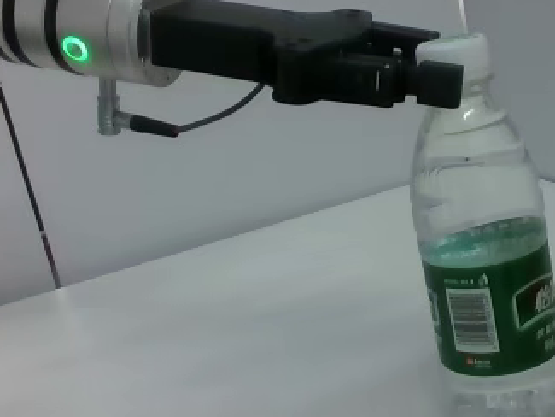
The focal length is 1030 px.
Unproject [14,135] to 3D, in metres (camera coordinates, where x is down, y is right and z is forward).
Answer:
(-0.057, -0.206, 0.845)

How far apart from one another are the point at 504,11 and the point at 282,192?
0.250 metres

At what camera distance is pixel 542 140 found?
87.1 cm

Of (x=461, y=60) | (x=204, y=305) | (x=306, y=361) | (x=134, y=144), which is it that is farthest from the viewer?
(x=134, y=144)

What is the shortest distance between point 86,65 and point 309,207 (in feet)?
1.547

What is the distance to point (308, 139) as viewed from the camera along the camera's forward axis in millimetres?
922

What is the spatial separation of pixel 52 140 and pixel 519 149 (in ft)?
1.611

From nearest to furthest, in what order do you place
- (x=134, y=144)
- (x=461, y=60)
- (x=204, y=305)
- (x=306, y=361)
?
(x=461, y=60)
(x=306, y=361)
(x=204, y=305)
(x=134, y=144)

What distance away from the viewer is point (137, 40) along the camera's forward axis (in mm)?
465

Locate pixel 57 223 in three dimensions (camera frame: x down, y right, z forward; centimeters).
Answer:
(1.2, -18.0, 87.2)

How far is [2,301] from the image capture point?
873mm

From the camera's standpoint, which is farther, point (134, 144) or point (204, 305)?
point (134, 144)

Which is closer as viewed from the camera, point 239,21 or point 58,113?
point 239,21

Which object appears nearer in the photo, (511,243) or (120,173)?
(511,243)

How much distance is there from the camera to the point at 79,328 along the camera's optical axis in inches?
30.38

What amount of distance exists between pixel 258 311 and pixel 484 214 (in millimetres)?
304

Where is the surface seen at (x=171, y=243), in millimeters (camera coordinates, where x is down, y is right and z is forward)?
(30, -91, 907)

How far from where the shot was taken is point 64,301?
0.840 metres

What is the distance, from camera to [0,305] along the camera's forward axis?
2.865ft

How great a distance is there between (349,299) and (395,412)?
0.571 ft

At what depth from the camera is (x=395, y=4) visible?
3.008 ft

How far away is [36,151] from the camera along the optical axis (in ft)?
2.800

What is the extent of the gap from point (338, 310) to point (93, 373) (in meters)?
0.165
